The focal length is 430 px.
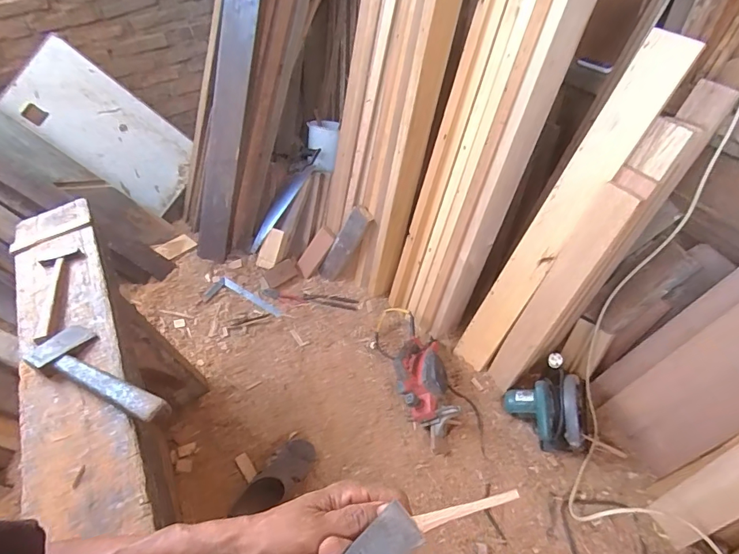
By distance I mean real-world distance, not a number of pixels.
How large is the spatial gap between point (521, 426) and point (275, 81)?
4.807ft

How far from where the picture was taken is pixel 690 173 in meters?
1.09

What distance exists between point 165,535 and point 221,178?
4.679ft

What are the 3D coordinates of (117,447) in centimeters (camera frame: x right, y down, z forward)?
(-40.7, 27.6, 69.1)

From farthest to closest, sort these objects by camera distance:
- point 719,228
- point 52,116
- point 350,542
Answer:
point 52,116 > point 719,228 > point 350,542

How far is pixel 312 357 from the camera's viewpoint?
4.861ft

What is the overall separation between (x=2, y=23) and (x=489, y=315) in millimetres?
1621

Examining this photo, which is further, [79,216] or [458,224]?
[458,224]

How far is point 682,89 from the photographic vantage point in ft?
3.53

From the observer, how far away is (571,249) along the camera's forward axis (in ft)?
3.60

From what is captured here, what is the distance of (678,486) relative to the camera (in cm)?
102.2

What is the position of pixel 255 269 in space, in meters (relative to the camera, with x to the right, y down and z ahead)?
(-0.449, -0.031, 1.680)

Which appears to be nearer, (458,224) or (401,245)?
(458,224)

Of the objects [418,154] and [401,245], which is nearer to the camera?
[418,154]

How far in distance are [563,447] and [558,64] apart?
3.257 feet

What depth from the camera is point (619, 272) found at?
129.4 cm

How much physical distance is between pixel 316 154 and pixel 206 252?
574 millimetres

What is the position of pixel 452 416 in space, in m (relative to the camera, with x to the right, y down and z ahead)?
(0.241, 0.403, 1.240)

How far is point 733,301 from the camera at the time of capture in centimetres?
104.5

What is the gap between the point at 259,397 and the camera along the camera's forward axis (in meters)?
1.36

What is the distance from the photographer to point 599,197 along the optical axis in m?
1.04

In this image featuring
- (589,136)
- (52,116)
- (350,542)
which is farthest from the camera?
(52,116)

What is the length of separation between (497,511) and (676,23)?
4.285ft
